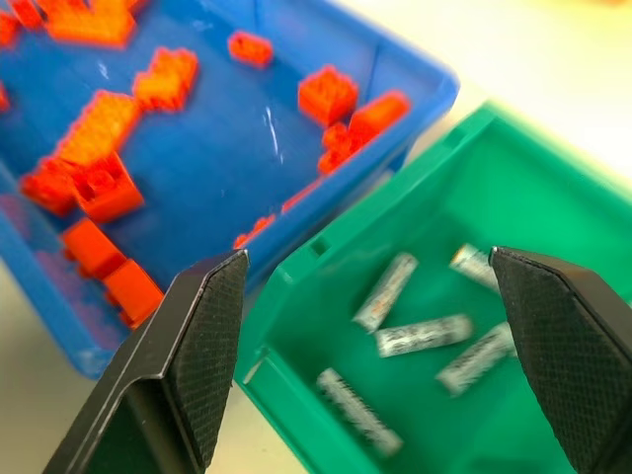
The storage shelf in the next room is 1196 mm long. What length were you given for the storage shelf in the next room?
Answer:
The storage shelf in the next room is 1196 mm long.
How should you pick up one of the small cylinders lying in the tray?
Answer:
Close your fingers gently across its narrow width, near the middle, so it doesn't roll or slip.
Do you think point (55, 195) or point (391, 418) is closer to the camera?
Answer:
point (391, 418)
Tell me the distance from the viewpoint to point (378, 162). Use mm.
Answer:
192
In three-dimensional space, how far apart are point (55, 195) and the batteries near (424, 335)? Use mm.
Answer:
224
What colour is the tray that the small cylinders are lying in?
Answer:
The tray holding the cylinders is green.
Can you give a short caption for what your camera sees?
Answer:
Two gripper fingers above a blue tray of orange-red toy bricks and a green tray of small pale cylinders.
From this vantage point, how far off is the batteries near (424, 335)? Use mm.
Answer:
203
